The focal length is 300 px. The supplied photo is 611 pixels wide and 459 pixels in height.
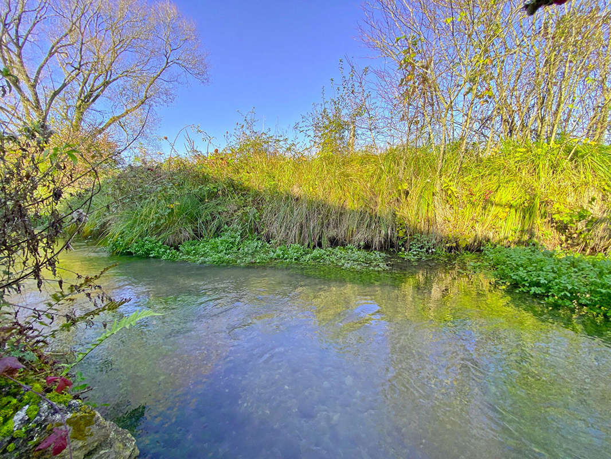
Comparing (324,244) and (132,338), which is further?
(324,244)

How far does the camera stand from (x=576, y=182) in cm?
510

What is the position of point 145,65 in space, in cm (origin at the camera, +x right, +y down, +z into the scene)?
(-958, -982, 1809)

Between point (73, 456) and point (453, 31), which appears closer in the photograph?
point (73, 456)

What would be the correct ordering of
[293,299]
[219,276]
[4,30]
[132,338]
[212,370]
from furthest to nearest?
[4,30]
[219,276]
[293,299]
[132,338]
[212,370]

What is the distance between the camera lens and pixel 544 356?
2.33 metres

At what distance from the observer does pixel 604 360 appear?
2.26 metres

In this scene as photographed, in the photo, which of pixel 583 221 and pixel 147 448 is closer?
pixel 147 448

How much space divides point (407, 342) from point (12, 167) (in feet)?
9.63

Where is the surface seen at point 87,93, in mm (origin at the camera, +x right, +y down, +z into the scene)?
(-12075, -7557, 16797)

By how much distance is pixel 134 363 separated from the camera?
7.25ft

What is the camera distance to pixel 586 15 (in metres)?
5.52

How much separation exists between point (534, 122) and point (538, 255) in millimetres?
4234

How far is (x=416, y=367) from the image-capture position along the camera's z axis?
2197 millimetres

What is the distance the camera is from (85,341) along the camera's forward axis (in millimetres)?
2494

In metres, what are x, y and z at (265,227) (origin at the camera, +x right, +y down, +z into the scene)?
(-0.87, -0.04, 6.48)

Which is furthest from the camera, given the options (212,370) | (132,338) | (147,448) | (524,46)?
(524,46)

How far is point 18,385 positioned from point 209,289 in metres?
2.56

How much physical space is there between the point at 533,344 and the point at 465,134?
4931 millimetres

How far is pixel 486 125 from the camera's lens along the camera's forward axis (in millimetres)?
6453

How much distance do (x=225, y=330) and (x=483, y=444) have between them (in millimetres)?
2042

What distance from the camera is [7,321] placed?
2.21 meters

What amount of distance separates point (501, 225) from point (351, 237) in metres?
2.73
